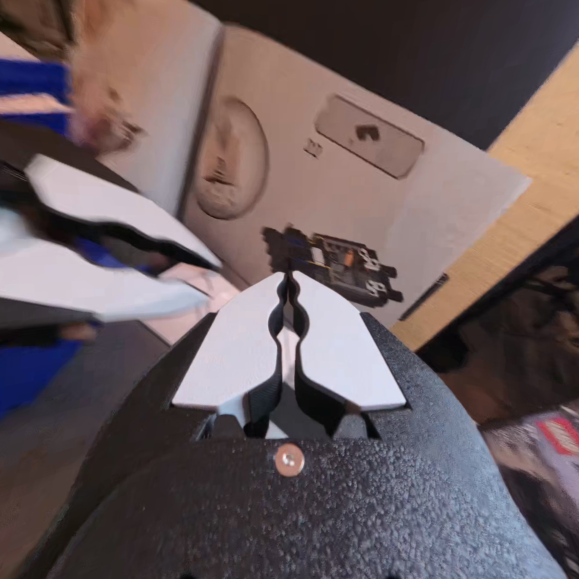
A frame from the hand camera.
Prompt: Please give distance of the dark torn sticker at pixel [338, 266] from point [487, 545]. In centimeters, please. Roughly is fine.
Response: approximately 12 cm

Prompt: Point [502, 476] is how far from the camera (centimeters)? Roughly is fine.
Response: approximately 29 cm

Prompt: Which is the more faraway one, point [487, 200] or the dark torn sticker at pixel [338, 266]?
Response: the dark torn sticker at pixel [338, 266]

